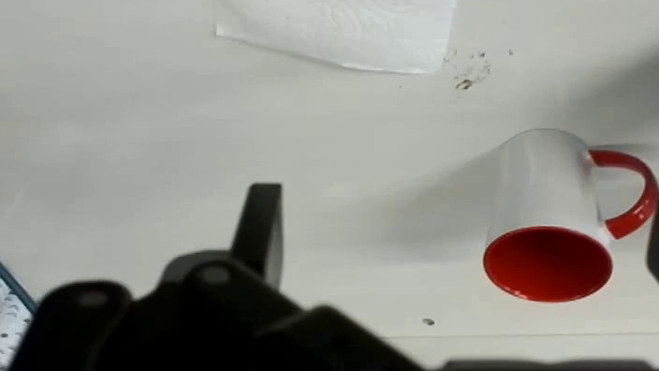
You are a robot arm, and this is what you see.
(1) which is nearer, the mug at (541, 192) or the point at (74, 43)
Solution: The mug at (541, 192).
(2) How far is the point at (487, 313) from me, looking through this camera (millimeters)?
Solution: 740 millimeters.
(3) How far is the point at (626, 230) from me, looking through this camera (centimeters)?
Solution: 47.4 centimeters.
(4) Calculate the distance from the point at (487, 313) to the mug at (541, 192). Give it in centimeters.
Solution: 28.5 centimeters.
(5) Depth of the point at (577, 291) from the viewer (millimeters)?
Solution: 512 millimeters.
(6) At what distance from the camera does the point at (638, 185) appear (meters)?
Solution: 0.550 meters.
